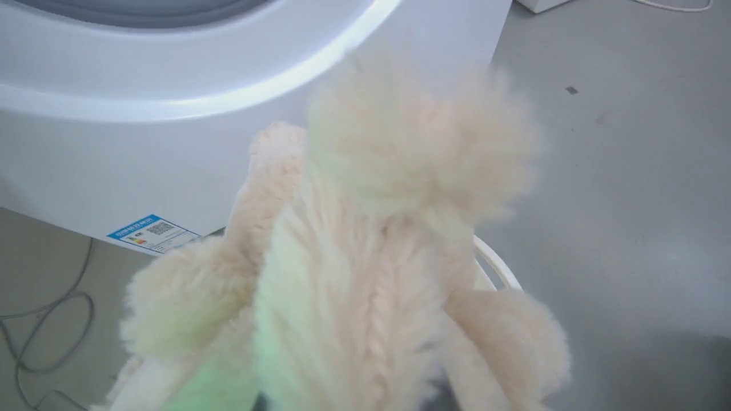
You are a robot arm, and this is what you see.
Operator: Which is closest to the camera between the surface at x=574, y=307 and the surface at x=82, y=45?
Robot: The surface at x=82, y=45.
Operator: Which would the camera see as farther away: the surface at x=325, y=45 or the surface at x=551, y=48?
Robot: The surface at x=551, y=48.
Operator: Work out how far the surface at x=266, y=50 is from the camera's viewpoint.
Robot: 28.1 cm.
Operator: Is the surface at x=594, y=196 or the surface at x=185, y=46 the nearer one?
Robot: The surface at x=185, y=46.
